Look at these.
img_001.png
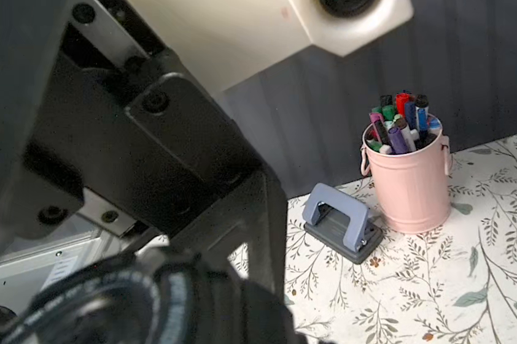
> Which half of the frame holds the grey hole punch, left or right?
right
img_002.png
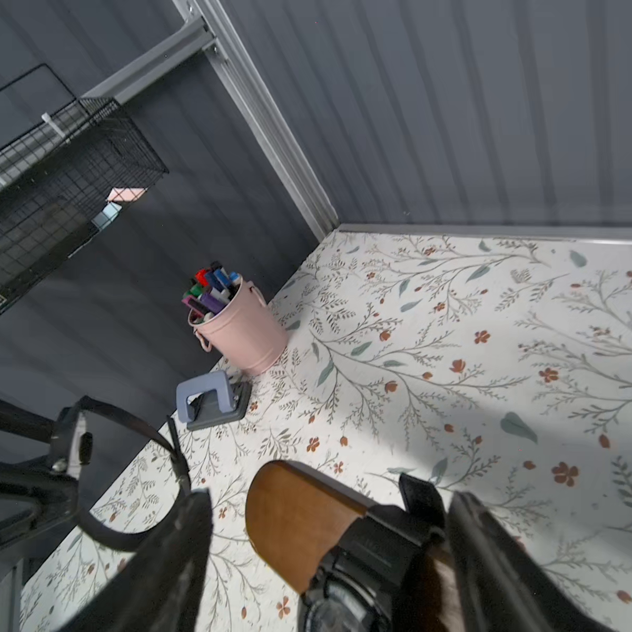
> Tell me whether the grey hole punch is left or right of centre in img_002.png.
left
